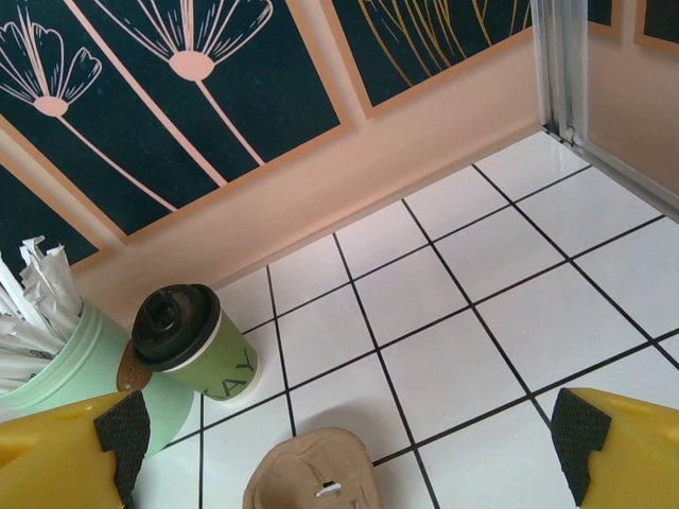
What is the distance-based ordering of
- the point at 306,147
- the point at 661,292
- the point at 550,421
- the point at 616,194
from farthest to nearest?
the point at 306,147, the point at 616,194, the point at 661,292, the point at 550,421

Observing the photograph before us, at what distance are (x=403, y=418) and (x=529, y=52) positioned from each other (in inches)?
17.83

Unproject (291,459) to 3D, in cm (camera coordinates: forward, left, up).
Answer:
(32.6, 3.7, -15.7)

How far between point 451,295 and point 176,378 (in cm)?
27.1

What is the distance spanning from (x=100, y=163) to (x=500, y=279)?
45.3 cm

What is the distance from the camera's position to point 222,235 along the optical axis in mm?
567

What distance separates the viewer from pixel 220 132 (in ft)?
1.584

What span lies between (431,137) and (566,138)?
17.2 centimetres

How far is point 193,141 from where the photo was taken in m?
0.482

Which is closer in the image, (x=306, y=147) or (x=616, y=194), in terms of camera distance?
(x=616, y=194)

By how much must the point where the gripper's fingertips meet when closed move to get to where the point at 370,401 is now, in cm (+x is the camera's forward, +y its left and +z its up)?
(28.3, -2.6, -9.4)

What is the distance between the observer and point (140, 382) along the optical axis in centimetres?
39.8

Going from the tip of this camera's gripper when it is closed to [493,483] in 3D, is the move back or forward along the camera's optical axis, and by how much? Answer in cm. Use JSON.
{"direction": "forward", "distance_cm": 20.3}

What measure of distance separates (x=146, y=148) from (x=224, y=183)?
0.095m

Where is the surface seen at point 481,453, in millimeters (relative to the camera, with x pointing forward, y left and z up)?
(312, -107, -146)

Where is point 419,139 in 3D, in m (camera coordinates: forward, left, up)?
(0.545, -0.105, 0.156)

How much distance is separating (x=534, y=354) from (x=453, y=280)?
0.111 m

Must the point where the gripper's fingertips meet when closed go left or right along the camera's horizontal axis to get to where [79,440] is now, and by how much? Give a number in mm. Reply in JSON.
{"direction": "left", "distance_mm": 47}

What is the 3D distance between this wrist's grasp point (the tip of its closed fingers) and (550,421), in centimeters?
27.9

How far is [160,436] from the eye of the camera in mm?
423

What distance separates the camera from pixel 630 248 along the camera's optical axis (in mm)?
374

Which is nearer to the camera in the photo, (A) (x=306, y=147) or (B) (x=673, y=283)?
(B) (x=673, y=283)

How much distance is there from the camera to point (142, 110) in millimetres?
450

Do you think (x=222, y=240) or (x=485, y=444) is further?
(x=222, y=240)

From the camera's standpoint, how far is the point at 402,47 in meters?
0.471

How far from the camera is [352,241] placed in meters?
0.531

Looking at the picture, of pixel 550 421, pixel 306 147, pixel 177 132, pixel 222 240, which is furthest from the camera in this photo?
pixel 222 240
